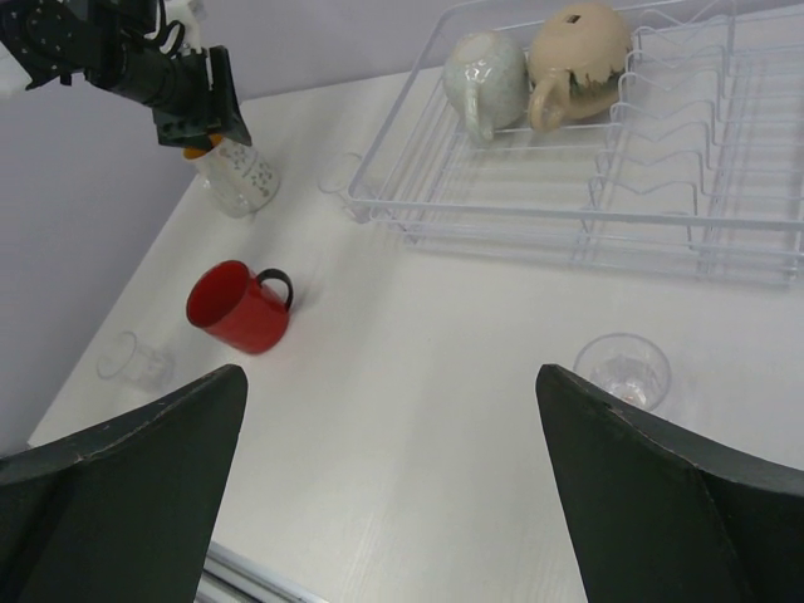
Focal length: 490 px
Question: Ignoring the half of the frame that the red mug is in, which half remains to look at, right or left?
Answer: Right

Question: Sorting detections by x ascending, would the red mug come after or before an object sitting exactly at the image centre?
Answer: Before

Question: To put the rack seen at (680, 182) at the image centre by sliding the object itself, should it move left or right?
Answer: Left

